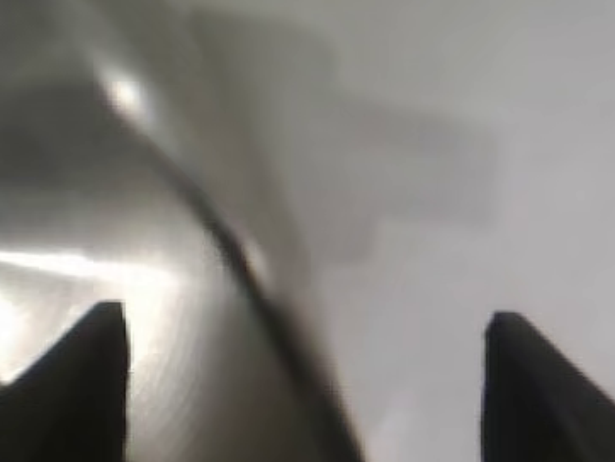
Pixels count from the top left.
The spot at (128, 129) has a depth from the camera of 21.2 cm.
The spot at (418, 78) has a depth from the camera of 19.4 cm.
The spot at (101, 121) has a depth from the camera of 21.2 cm.
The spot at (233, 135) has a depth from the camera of 20.8 cm.
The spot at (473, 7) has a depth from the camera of 18.5 cm.
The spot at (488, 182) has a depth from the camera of 20.1 cm.
